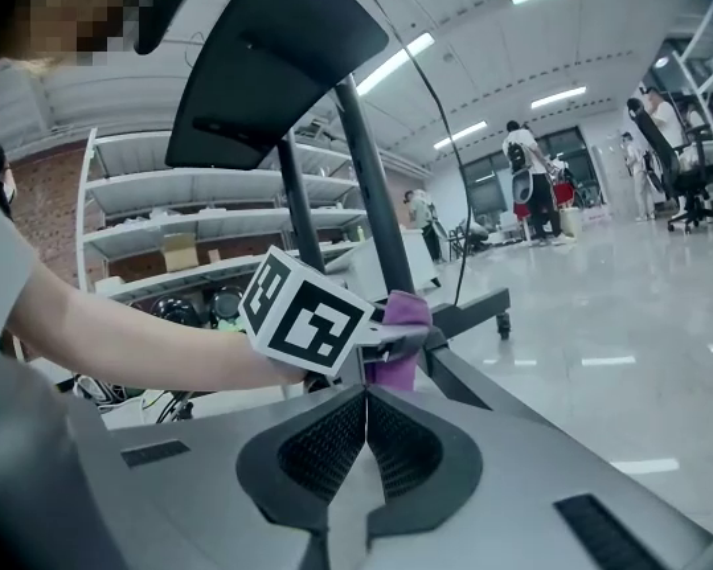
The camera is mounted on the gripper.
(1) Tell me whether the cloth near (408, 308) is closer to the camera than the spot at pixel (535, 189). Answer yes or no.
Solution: Yes
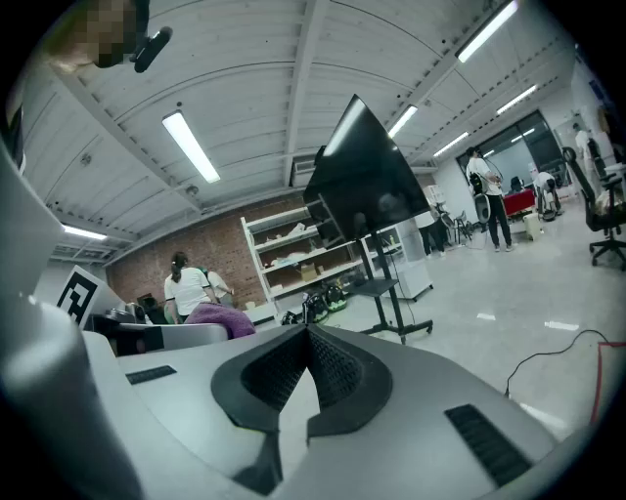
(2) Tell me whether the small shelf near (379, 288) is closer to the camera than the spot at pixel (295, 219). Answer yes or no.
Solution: Yes
